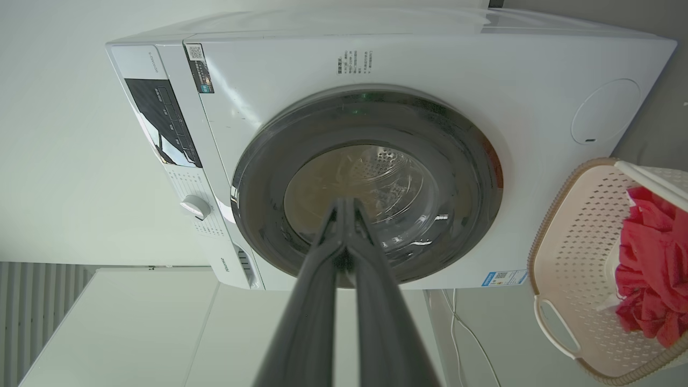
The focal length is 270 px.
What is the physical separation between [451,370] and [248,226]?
1304 millimetres

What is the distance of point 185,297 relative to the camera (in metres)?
1.799

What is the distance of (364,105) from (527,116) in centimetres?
27.3

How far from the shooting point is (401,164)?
0.528m

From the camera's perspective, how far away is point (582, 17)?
530 mm

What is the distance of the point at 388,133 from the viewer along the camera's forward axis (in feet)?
1.292

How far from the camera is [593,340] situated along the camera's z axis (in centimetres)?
42.0

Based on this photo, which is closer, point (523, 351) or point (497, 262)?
point (497, 262)

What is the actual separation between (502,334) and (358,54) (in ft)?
3.266

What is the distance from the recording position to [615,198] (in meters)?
0.429

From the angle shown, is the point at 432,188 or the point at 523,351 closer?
the point at 432,188

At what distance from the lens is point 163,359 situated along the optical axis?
1.445 metres

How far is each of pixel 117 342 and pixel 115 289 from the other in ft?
1.827

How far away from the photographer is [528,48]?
353 millimetres

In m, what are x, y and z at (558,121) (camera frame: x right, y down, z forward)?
(0.355, -0.114, 0.421)

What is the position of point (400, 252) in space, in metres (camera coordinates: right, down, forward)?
(0.139, 0.141, 0.622)

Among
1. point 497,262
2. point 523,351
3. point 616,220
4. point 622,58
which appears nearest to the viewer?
point 622,58

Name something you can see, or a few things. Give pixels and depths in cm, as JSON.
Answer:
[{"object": "door", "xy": [468, 178], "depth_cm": 44.2}]
